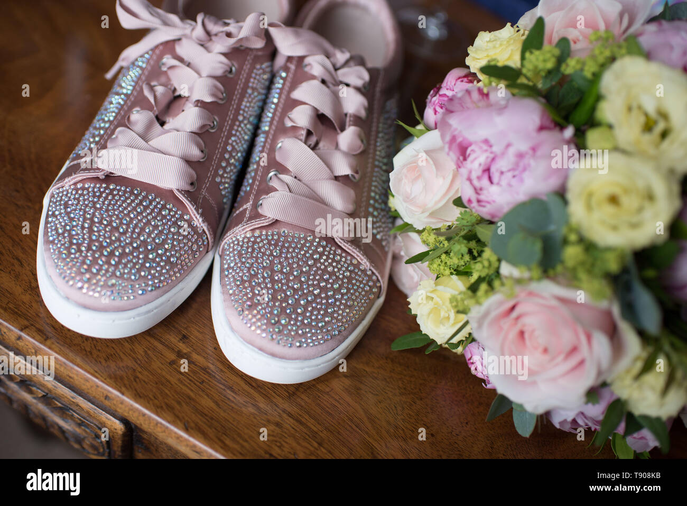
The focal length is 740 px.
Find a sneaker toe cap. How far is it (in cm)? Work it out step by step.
Location: (117, 245)
Endpoints: (44, 239), (206, 251)
Size in the image = √((206 - 44)² + (251 - 239)²) = 162 px
Physical size ≈ 9.4 cm
Distance = focal length × physical size / size in the image = 740 × 9.4 / 162 = 42.9 cm
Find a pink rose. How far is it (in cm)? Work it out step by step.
Location: (551, 345)
Endpoints: (474, 337), (637, 353)
Size in the image = √((637 - 474)² + (353 - 337)²) = 164 px
Physical size ≈ 7.2 cm
Distance = focal length × physical size / size in the image = 740 × 7.2 / 164 = 32.5 cm
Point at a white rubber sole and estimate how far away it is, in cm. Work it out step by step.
Location: (114, 318)
Endpoints: (44, 302), (187, 297)
Size in the image = √((187 - 44)² + (302 - 297)²) = 143 px
Physical size ≈ 8.2 cm
Distance = focal length × physical size / size in the image = 740 × 8.2 / 143 = 42.4 cm
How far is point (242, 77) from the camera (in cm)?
51.2
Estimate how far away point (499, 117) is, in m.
0.334
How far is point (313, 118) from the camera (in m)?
0.492
